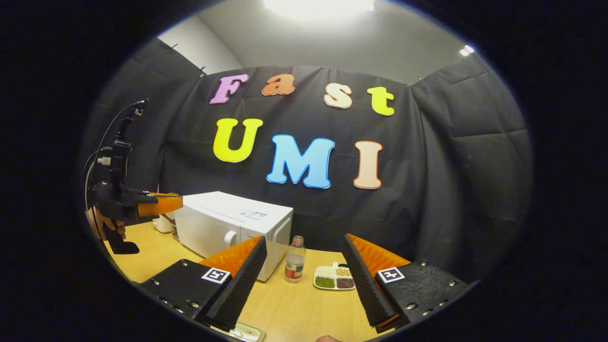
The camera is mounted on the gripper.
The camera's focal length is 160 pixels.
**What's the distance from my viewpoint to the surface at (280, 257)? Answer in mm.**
502 mm

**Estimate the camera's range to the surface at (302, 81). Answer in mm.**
869 mm

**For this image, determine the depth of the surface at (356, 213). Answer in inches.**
30.0 in

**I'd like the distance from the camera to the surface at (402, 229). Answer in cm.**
69.6 cm

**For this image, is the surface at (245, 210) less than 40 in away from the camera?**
yep

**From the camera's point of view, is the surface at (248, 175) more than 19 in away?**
yep

